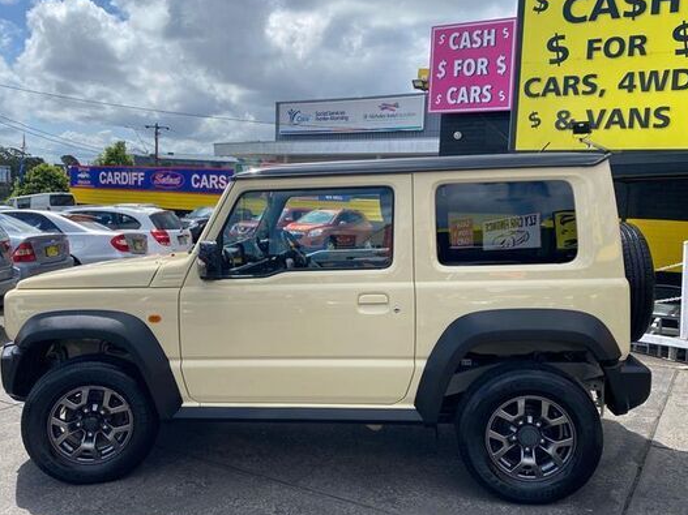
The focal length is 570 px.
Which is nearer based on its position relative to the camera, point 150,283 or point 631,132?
point 150,283

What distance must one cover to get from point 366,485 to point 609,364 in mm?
1579

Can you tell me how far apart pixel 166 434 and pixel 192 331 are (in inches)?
47.6

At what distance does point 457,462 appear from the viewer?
376 cm

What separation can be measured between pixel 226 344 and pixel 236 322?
0.50 ft

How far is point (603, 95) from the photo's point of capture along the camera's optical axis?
782 centimetres

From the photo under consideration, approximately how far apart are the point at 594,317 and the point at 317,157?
1742 inches

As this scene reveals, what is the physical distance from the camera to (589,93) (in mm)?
7903

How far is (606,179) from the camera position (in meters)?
3.19

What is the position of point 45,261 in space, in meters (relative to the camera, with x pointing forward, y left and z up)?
(7.90, 4.20, -0.06)

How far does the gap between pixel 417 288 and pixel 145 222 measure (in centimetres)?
919

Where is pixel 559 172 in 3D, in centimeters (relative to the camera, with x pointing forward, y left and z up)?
(320, -120, 47)

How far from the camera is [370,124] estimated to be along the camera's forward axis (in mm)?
50747

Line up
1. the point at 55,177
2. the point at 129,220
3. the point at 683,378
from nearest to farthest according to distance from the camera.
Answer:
the point at 683,378 < the point at 129,220 < the point at 55,177

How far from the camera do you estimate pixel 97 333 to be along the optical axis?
10.8 ft

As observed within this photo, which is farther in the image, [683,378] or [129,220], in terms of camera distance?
[129,220]

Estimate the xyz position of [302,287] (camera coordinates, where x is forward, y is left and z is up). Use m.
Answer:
(3.27, 0.24, -0.17)

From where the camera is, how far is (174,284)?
3348 mm

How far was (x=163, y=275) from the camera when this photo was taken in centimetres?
336

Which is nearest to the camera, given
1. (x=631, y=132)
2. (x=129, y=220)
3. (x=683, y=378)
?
(x=683, y=378)

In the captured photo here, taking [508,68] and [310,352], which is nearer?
[310,352]

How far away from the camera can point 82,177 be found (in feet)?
91.1

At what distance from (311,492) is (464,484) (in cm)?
93
